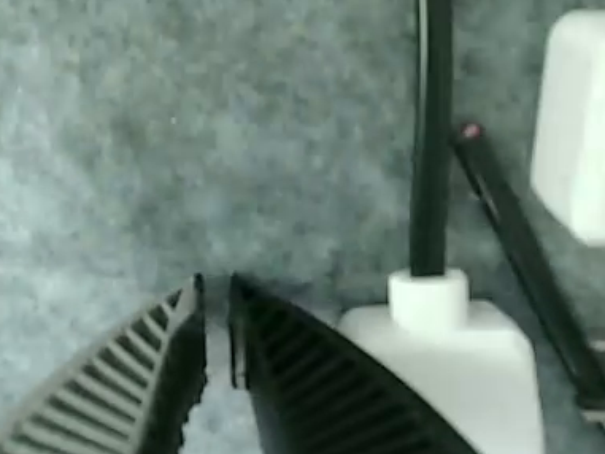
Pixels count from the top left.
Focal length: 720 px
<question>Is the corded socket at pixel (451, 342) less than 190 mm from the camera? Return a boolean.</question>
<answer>True</answer>
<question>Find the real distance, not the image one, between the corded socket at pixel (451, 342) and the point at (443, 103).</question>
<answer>That's roughly 36 mm.</answer>
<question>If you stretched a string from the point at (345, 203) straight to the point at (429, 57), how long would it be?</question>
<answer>It's about 27 mm.</answer>
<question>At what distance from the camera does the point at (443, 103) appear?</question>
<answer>It's about 104 mm away.</answer>
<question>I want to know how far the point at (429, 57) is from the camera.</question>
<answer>103 mm.</answer>
